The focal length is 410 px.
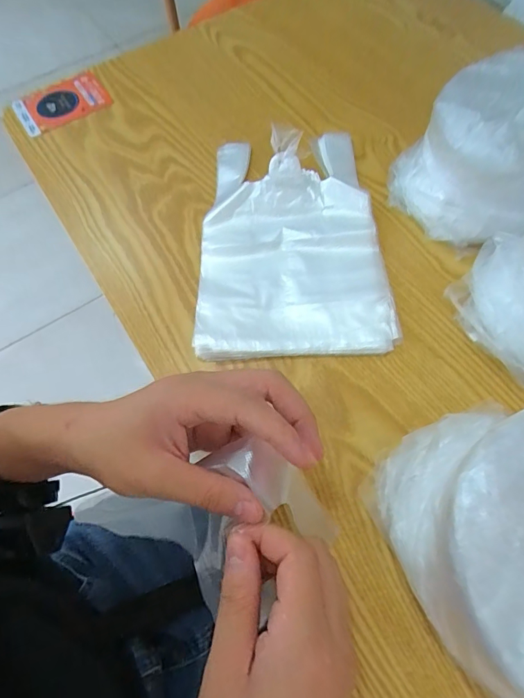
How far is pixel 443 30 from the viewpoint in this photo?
527 millimetres

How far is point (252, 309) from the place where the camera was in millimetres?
349

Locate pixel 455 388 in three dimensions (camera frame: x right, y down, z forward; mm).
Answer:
(151, 30, 320)

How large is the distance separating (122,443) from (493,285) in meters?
0.289

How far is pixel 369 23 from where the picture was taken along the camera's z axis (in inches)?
21.45

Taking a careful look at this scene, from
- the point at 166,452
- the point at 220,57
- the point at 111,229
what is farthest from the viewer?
the point at 220,57

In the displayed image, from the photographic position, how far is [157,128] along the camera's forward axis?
47.5 cm

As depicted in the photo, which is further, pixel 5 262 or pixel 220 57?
pixel 5 262

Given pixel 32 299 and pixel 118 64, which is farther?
pixel 32 299

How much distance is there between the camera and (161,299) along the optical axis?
367mm

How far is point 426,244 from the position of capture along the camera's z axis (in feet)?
1.239

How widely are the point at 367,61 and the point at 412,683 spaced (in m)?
0.667

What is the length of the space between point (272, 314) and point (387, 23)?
469mm

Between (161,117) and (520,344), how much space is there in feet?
1.464

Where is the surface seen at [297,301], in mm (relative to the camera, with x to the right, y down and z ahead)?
(30, -40, 349)

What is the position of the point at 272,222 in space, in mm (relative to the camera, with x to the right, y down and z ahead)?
(10, -120, 391)

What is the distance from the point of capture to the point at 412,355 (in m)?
0.332

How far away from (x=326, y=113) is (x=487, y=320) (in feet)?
0.981

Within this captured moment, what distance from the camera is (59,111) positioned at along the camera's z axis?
20.09 inches

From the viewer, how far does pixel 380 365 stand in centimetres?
32.9

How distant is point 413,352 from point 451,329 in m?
0.040

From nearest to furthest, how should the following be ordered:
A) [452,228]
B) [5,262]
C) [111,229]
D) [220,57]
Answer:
1. [452,228]
2. [111,229]
3. [220,57]
4. [5,262]

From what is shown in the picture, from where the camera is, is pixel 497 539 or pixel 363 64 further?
pixel 363 64
